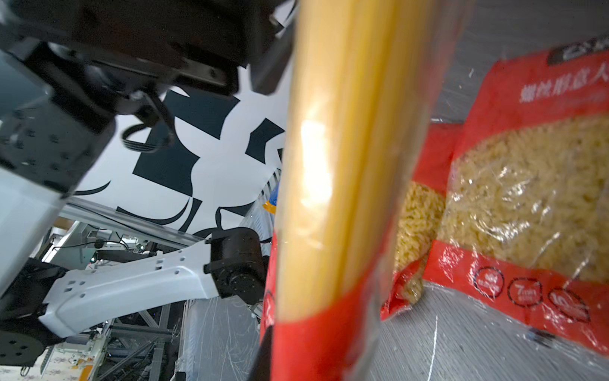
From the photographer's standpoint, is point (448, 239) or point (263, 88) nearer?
point (263, 88)

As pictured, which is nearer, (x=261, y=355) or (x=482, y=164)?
(x=261, y=355)

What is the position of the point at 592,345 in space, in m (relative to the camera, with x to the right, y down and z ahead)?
(0.173, 0.087, 0.147)

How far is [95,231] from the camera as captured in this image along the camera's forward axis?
75.8cm

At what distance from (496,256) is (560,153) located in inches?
3.25

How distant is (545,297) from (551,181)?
7.7 centimetres

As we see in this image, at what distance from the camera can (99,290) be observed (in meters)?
0.316

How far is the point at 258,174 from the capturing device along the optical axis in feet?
2.165

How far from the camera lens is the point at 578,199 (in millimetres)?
164

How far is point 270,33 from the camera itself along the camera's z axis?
0.573ft

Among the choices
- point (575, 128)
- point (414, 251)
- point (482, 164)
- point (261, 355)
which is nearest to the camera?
point (261, 355)

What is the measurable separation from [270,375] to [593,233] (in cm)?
20.8

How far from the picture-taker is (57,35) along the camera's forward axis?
0.104m

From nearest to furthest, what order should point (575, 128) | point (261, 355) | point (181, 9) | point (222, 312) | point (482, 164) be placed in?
point (261, 355) → point (181, 9) → point (575, 128) → point (482, 164) → point (222, 312)

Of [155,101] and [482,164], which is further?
[482,164]

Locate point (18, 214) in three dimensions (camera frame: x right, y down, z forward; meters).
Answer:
(-0.262, 0.020, 0.231)

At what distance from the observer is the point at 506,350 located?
0.632 ft

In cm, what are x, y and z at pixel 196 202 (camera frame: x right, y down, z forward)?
(-28.2, 3.1, 65.6)

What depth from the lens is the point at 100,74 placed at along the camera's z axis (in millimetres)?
178

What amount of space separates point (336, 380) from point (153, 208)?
0.681m

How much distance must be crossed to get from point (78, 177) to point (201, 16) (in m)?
0.173

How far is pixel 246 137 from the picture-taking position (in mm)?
602

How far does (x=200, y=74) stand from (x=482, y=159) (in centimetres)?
24.1
